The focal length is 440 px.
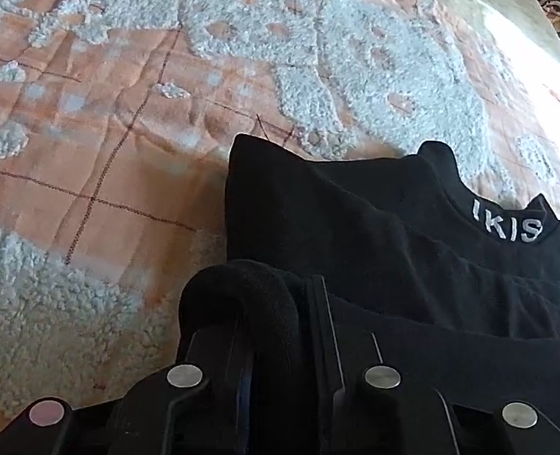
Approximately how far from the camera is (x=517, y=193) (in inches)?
13.45

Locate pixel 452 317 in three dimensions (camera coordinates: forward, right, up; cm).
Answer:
(20.6, 8.5, -4.6)

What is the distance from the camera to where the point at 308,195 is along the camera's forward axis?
0.608ft

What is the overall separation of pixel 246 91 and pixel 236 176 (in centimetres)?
8.3

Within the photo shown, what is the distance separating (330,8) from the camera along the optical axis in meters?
0.344

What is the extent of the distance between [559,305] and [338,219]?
0.200 metres

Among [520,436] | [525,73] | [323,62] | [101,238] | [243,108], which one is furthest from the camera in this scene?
[525,73]

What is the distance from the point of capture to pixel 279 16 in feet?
0.995

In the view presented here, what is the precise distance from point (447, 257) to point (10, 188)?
209mm

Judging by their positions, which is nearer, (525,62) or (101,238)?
(101,238)

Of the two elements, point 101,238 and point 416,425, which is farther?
point 101,238

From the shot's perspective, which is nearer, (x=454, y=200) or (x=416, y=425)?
(x=416, y=425)

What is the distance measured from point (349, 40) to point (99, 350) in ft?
0.956

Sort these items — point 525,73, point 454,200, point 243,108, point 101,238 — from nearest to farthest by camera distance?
point 101,238
point 243,108
point 454,200
point 525,73

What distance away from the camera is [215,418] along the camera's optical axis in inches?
2.85

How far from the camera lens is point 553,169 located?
41.3cm

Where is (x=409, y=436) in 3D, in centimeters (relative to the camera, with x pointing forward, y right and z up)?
(6.2, 2.0, -3.3)

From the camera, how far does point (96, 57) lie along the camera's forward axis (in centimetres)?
21.0

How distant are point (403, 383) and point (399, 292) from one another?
0.121m

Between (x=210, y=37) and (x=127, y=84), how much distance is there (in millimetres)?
78

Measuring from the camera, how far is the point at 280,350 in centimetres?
9.3

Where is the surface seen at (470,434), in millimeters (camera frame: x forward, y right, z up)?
(68, 34, -38)

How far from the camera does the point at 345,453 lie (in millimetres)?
65
